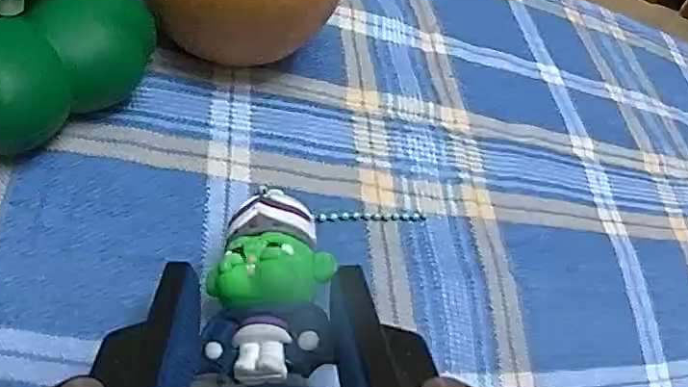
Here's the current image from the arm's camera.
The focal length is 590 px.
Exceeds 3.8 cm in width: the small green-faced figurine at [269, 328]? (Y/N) N
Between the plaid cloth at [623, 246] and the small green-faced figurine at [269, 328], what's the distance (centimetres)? 16.0 cm
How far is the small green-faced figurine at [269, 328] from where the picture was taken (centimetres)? 11.0 cm
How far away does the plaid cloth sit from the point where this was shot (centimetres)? 19.6 cm
